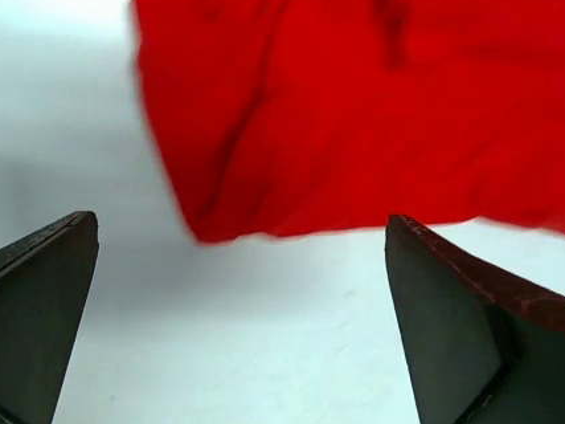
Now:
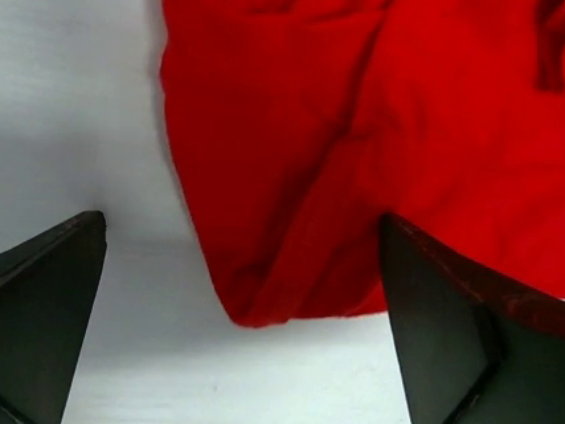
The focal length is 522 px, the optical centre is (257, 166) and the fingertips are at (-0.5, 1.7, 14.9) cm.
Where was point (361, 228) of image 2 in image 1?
[276, 172]
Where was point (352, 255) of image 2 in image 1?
[277, 192]
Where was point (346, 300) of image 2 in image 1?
[275, 227]
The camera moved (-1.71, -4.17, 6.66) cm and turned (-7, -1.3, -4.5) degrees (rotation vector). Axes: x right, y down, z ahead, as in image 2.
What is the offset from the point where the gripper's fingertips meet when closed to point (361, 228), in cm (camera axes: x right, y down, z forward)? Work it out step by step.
Match in image 1: (276, 172)
Lens distortion: small
Corrected for the turn = (276, 172) rotated by (7, 1.3, 4.5) degrees = (290, 110)
Disparity in y = 110 - 228 = -118 px
Pixels from centre = 110 - 166 = -56 px
Depth = (focal length * move down - pixels from centre * move ahead) / disparity = (522 * (-4.17) - (-56) * 6.66) / (-118) = (-2176.74 - (-372.96)) / (-118) = -1803.78 / (-118) = 15.3 cm
Right of the camera = (x - centre x) * depth / focal length = (361 - 257) * 15.3 / 522 = 3.0 cm
Down from the camera = (y - centre y) * depth / focal length = (228 - 166) * 15.3 / 522 = 1.8 cm
From the fingertips = (right, down, depth) - fingertips = (3.0, 1.8, 15.3) - (-0.5, 1.7, 14.9) = (3.5, 0.1, 0.4) cm
Between the fingers? maybe
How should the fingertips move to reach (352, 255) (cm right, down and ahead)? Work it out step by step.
Match in image 1: (277, 192)
Lens distortion: small
Corrected for the turn = (277, 192) rotated by (7, 1.3, 4.5) degrees = (289, 130)
Disparity in y = 130 - 255 = -125 px
Pixels from centre = 130 - 166 = -36 px
Depth = (focal length * move down - pixels from centre * move ahead) / disparity = (522 * (-4.17) - (-36) * 6.66) / (-125) = (-2176.74 - (-239.76)) / (-125) = -1936.98 / (-125) = 15.5 cm
Right of the camera = (x - centre x) * depth / focal length = (352 - 257) * 15.5 / 522 = 2.8 cm
Down from the camera = (y - centre y) * depth / focal length = (255 - 166) * 15.5 / 522 = 2.6 cm
From the fingertips = (right, down, depth) - fingertips = (2.8, 2.6, 15.5) - (-0.5, 1.7, 14.9) = (3.3, 0.9, 0.6) cm
Between the fingers? maybe
